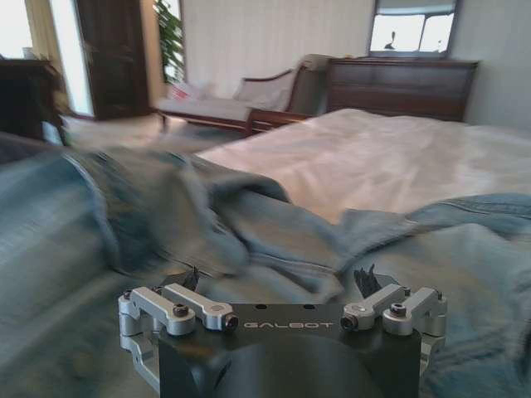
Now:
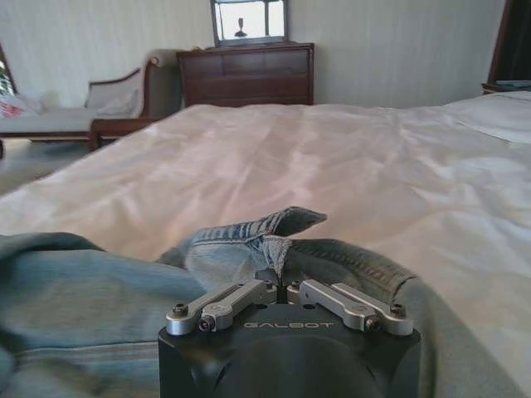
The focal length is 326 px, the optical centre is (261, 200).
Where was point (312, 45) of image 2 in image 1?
[477, 63]
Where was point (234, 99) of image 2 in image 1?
[375, 110]
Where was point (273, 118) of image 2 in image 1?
[431, 130]
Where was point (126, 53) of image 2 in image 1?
[281, 55]
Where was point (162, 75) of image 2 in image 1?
[310, 78]
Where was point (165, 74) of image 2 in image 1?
[313, 77]
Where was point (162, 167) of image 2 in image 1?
[327, 155]
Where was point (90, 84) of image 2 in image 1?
[244, 80]
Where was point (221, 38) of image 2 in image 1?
[371, 49]
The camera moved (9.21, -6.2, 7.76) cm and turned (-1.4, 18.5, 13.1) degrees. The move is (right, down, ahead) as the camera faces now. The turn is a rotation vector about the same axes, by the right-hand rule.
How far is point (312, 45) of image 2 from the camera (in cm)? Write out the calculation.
Match in image 1: (477, 63)
Lens distortion: small
Without the rotation = (477, 63) rotated by (1.4, -18.5, -13.1) degrees = (319, 42)
Parallax in x = 319 − 312 = 7 px, too small to triangulate
Depth by eye ≈ 259.2 cm
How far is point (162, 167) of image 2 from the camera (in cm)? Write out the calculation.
Match in image 1: (327, 155)
Lens distortion: small
Without the rotation = (327, 155) rotated by (1.4, -18.5, -13.1) degrees = (209, 146)
Parallax in x = 209 − 162 = 47 px
Pixels from centre = 209 − 261 = -52 px
Depth = (focal length × move right − pixels from centre × move ahead) / parallax = (326 × 9.21 − (-52) × 7.76) / 47 = (3002.46 − (-403.52)) / 47 = 3405.98 / 47 = 72.5 cm
